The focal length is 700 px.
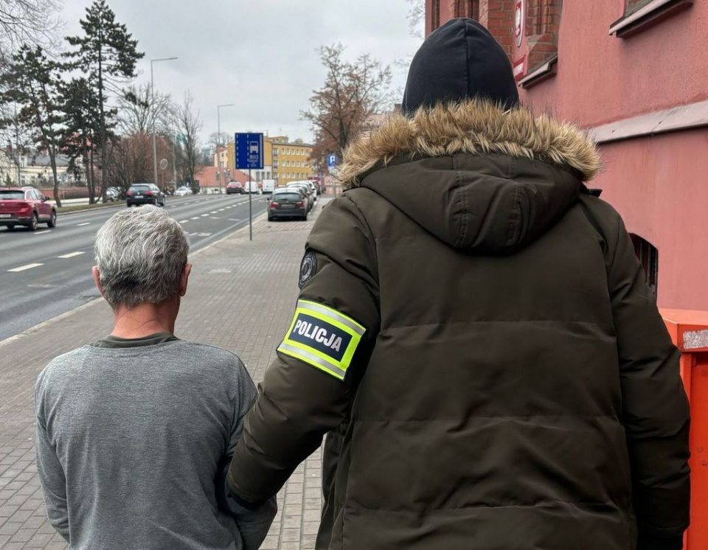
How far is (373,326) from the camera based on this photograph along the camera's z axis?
151cm

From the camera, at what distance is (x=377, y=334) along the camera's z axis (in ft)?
4.97

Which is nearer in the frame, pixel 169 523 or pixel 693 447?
pixel 169 523

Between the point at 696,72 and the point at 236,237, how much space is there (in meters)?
21.3

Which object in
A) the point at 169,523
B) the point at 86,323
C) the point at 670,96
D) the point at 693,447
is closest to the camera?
the point at 169,523

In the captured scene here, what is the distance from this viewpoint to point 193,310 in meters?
10.6

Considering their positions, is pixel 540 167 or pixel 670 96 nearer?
pixel 540 167

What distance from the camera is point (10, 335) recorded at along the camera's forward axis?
9297 mm

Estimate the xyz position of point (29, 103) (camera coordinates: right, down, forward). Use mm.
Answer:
(-21025, -11097, 45562)

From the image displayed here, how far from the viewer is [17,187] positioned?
2644cm

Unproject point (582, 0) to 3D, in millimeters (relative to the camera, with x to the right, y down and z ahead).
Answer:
(2055, -2465, 6316)

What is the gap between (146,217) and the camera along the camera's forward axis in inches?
75.3

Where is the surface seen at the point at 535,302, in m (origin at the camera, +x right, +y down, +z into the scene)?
(0.39, 0.06, 1.50)

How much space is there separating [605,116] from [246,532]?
4904 millimetres

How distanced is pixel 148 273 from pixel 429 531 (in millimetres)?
950

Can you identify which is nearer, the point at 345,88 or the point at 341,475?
the point at 341,475

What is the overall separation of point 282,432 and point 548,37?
25.5ft

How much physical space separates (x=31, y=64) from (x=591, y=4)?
41850mm

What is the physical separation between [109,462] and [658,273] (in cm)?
382

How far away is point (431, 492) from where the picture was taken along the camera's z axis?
1.44 m

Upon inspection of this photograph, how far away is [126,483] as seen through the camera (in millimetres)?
1729

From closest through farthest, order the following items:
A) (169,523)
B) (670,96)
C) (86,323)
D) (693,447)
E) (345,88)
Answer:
(169,523) → (693,447) → (670,96) → (86,323) → (345,88)

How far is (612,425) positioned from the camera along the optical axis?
152cm
